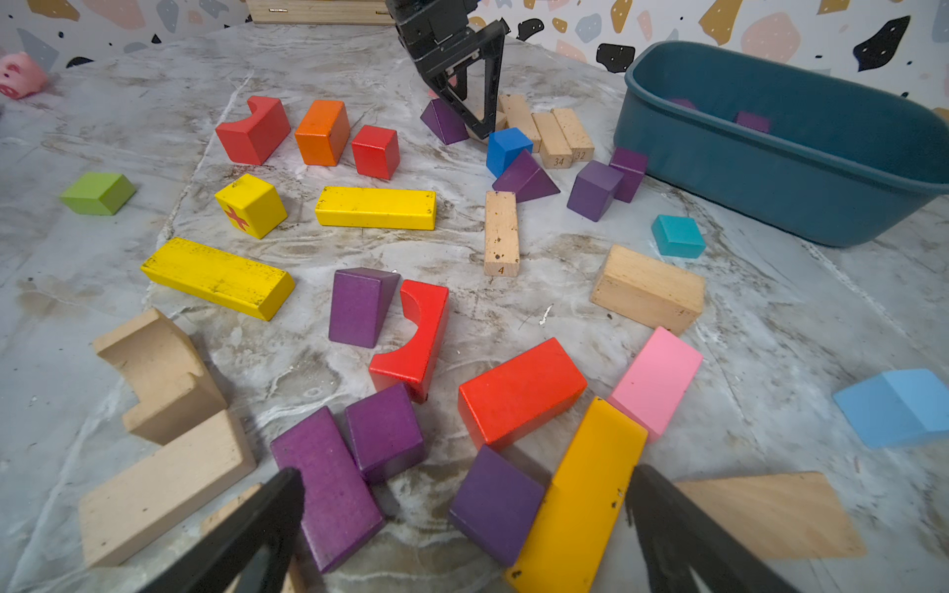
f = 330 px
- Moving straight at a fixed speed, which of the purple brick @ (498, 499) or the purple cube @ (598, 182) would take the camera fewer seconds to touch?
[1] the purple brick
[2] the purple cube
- 1
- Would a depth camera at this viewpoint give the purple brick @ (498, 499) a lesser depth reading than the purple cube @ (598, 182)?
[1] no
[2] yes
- 2
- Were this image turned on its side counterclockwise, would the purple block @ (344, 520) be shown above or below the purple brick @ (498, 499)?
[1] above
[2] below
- 2
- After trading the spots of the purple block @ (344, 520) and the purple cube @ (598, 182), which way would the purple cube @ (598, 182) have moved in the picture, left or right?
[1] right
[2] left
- 2
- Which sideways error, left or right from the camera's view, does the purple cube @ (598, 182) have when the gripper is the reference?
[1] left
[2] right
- 2
